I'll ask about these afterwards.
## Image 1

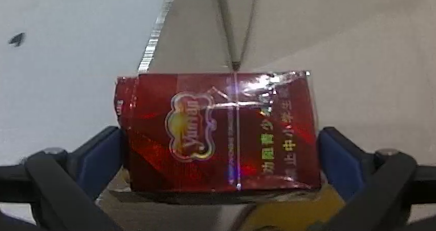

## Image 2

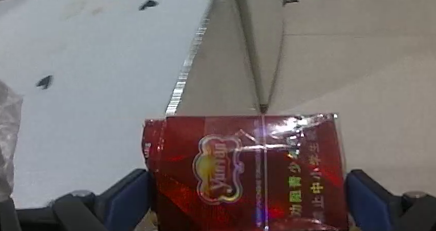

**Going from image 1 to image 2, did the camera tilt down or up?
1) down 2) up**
2

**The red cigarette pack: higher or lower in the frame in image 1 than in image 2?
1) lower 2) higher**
2

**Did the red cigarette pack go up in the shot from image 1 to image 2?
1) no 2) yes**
1

